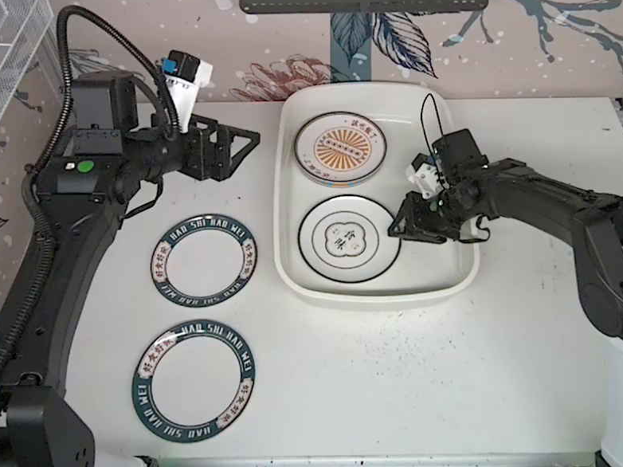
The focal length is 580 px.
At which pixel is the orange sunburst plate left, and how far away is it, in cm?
(333, 147), 113.3 cm
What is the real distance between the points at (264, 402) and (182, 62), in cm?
50.8
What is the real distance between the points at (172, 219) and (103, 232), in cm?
53.7
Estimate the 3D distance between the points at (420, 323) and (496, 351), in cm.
12.3
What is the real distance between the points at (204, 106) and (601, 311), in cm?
90.7
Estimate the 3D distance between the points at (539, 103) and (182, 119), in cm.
82.8
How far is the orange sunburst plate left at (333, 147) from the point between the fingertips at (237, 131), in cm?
37.4
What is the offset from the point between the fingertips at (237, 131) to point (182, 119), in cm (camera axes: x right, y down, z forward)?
-5.3, -1.0, -8.4
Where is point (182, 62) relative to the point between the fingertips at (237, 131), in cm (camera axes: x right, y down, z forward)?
-4.6, -7.5, -11.0
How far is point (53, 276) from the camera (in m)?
0.479
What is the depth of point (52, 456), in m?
0.415
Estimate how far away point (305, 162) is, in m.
1.098
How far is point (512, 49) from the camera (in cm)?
117.7
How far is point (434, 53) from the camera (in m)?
1.194
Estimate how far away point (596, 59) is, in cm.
119.8
